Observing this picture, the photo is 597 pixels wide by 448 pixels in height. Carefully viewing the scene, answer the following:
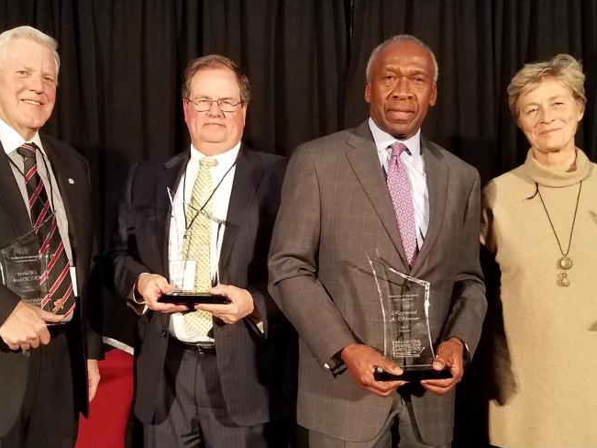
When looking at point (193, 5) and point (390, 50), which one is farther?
point (193, 5)

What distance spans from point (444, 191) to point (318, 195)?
1.30 feet

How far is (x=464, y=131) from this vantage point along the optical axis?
139 inches

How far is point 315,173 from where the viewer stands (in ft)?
7.83

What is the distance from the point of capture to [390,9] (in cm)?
355

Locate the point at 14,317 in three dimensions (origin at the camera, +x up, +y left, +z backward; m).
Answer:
(-0.26, 0.80, -2.30)

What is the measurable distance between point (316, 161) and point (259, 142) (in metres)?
1.26

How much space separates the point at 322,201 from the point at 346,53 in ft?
4.67

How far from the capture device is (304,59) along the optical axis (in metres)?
3.59

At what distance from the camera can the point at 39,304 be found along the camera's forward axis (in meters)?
2.40

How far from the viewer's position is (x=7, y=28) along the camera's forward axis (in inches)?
147

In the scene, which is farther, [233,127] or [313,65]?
[313,65]

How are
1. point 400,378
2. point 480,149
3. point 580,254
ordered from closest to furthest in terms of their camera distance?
1. point 400,378
2. point 580,254
3. point 480,149

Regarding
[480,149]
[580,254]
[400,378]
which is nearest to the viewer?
[400,378]

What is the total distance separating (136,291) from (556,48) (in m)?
2.13

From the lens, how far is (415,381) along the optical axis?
2.15 metres

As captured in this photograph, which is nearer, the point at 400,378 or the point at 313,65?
the point at 400,378

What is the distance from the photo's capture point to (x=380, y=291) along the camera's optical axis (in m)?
2.29

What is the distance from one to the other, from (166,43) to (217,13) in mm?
268

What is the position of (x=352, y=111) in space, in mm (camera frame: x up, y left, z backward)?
(498, -240, -3519)

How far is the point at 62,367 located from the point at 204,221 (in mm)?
635

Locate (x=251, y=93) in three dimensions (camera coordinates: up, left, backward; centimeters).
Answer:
(59, 21, -363)

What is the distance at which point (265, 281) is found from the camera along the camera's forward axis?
106 inches
